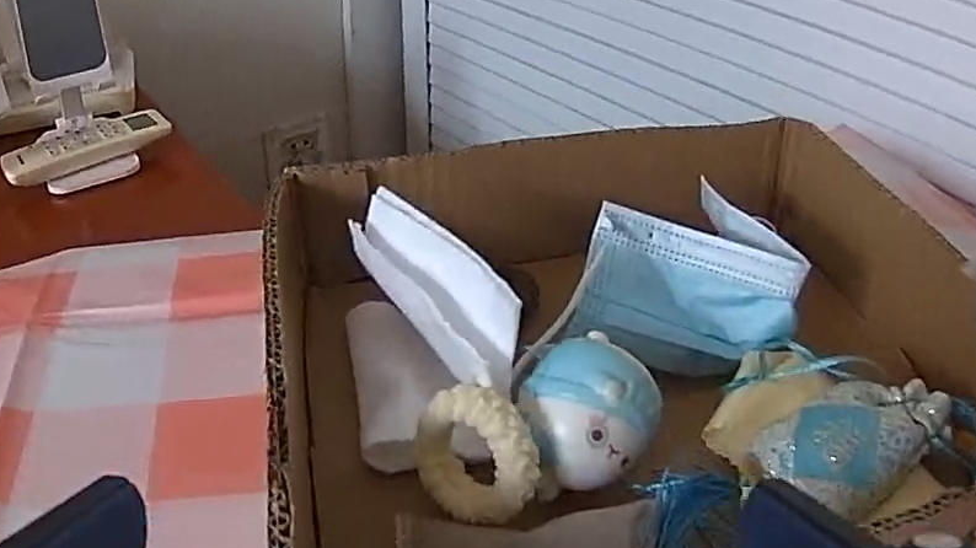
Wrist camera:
Where in the image can you see a blue face mask? Answer: (686, 299)
At which pixel can you see the orange-and-white checked tablecloth, and how far away, in centimetres? Answer: (62, 379), 38.6 cm
